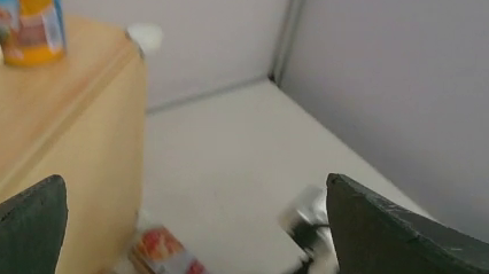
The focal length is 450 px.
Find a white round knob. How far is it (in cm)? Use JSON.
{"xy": [146, 34], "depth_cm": 46.7}
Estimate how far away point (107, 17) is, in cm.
72.6
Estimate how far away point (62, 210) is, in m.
0.145
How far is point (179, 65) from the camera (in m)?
0.885
